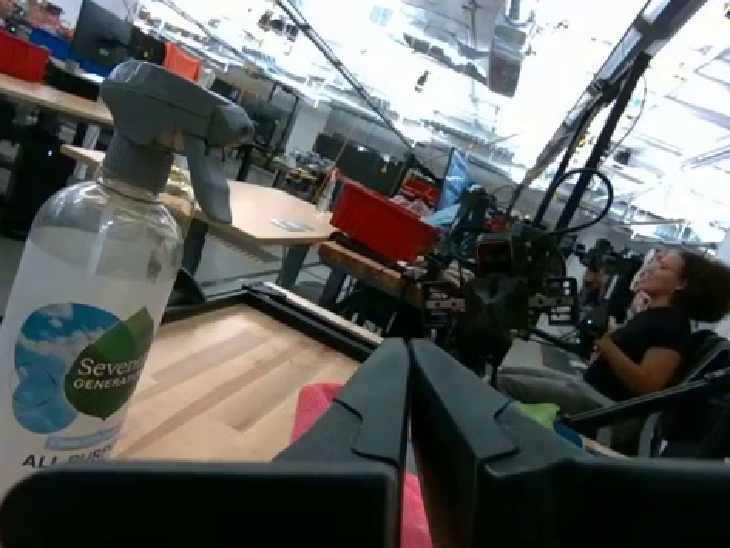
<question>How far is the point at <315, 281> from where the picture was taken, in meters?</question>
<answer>About 3.009 meters.</answer>
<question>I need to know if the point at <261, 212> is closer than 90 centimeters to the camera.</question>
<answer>No.</answer>
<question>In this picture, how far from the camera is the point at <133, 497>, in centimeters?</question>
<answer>About 3.4 centimeters.</answer>
